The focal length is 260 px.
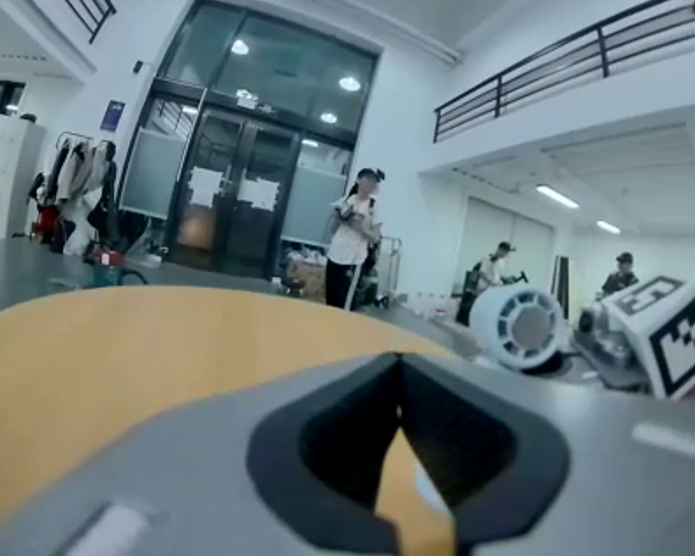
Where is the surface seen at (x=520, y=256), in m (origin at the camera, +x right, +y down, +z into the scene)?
(3.252, -0.302, 4.384)

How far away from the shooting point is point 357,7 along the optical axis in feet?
7.866

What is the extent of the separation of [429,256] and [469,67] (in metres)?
2.874

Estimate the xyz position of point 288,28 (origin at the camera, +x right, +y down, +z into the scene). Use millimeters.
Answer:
(-962, -3433, 2725)

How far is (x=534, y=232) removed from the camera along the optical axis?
4.379 metres

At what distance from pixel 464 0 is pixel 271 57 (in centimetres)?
272.6

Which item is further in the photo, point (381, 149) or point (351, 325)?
point (381, 149)

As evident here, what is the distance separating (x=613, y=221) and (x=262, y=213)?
19.421 feet

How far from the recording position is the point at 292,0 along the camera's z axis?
236.4 cm

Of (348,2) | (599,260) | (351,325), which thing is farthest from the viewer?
(599,260)

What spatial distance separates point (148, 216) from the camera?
9.568ft

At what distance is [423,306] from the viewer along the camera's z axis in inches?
151.56

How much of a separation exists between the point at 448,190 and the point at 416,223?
76.4cm

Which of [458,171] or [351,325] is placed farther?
[458,171]

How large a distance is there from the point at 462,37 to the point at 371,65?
1493 mm

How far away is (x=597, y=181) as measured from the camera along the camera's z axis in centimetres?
222.4

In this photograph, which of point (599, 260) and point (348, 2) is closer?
point (348, 2)

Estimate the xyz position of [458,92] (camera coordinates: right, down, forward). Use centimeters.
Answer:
(152.6, -257.4, 289.9)

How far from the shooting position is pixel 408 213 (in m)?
3.531

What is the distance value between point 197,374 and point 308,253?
312.3 centimetres

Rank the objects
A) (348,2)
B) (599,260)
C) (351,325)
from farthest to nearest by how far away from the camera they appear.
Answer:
(599,260) → (348,2) → (351,325)

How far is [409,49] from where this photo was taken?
294.9 centimetres

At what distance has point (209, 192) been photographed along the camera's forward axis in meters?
3.094
